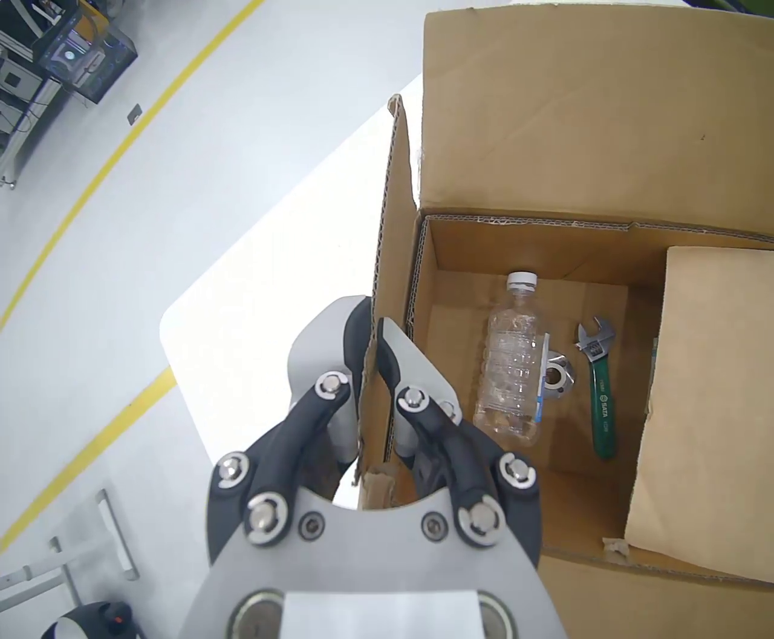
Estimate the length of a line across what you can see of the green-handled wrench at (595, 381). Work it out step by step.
Real size ≈ 13.5 cm
Edges: (595, 317), (596, 454)
Apparent size = √((596 - 595)² + (454 - 317)²) = 137 px
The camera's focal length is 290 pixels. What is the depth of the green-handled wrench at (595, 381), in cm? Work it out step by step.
Depth = focal length · real size / apparent size = 290 · 13.5 / 137 = 28.6 cm
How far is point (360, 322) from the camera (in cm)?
12.0
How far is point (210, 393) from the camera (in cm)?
50.3
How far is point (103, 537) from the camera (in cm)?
139.8
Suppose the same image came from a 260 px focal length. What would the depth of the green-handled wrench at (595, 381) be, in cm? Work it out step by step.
Depth = focal length · real size / apparent size = 260 · 13.5 / 137 = 25.6 cm
